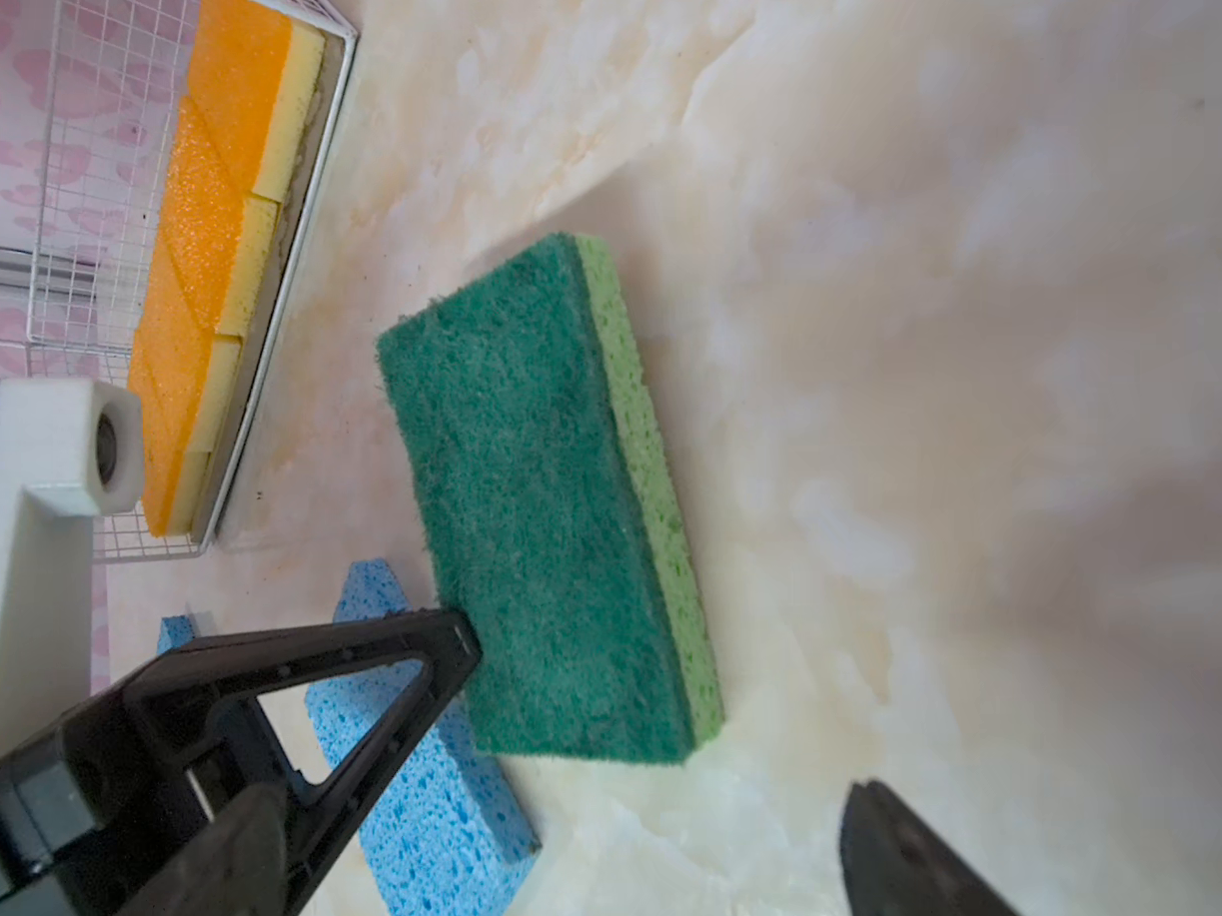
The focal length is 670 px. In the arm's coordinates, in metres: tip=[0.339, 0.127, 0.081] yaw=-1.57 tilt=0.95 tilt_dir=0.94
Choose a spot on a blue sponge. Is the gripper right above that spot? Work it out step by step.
Blue sponge: pixel (448, 839)
Going straight down, the gripper lands at: (801, 704)
Gap right in the picture ≈ -0.111 m
Gap up in the picture ≈ -0.063 m
Picture right, in the arm's axes = (cos(yaw), sin(yaw)) = (cos(-1.57), sin(-1.57)) = (0.001, -1.000)
Picture up, in the arm's axes = (-sin(yaw), cos(yaw)) = (1.000, 0.001)
Move = gap right · picture right + gap up · picture up = -0.111 · (0.001, -1.000) + (-0.063) · (1.000, 0.001) = (-0.063, 0.111) m
New position = tip + move = (0.339, 0.127) + (-0.063, 0.111) = (0.276, 0.238) m
Length of the move = √((-0.063)² + 0.111²) = 0.128 m
Lined up (within 0.02 m)? 0.128 ≥ 0.02, so no
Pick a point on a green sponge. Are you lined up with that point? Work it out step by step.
Green sponge: pixel (515, 373)
Going straight down, the gripper lands at: (801, 704)
Gap right in the picture ≈ -0.058 m
Gap up in the picture ≈ 0.068 m
Picture right, in the arm's axes = (cos(yaw), sin(yaw)) = (cos(-1.57), sin(-1.57)) = (0.001, -1.000)
Picture up, in the arm's axes = (-sin(yaw), cos(yaw)) = (1.000, 0.001)
Move = gap right · picture right + gap up · picture up = -0.058 · (0.001, -1.000) + 0.068 · (1.000, 0.001) = (0.068, 0.058) m
New position = tip + move = (0.339, 0.127) + (0.068, 0.058) = (0.407, 0.185) m
Length of the move = √(0.068² + 0.058²) = 0.089 m
Lined up (within 0.02 m)? 0.089 ≥ 0.02, so no
